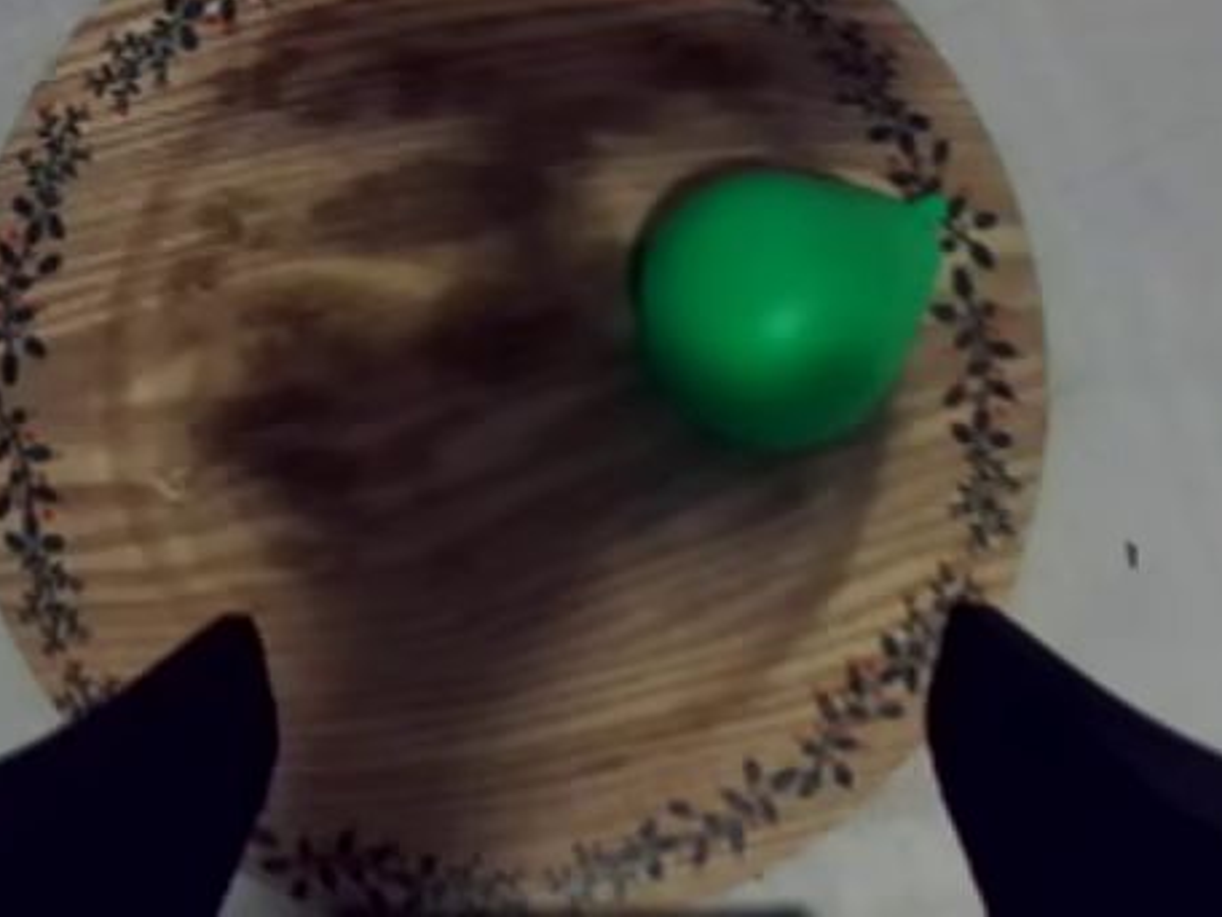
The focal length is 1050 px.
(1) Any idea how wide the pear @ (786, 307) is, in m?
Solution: Roughly 0.066 metres.
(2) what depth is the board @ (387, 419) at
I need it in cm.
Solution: Somewhere near 26.5 centimetres.
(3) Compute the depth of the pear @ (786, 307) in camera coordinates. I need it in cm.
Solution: It's roughly 22.0 centimetres from the lens.
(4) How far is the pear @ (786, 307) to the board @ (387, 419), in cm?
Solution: ~11.0 centimetres
